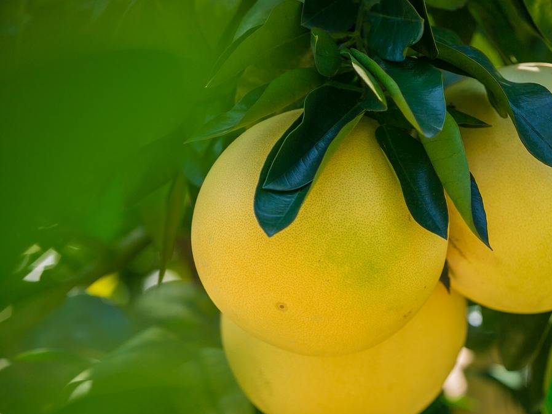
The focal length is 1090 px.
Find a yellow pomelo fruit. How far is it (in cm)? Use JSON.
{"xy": [319, 251], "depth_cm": 56.5}
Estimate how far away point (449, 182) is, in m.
0.55
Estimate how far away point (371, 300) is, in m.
0.58
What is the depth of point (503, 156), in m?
0.62
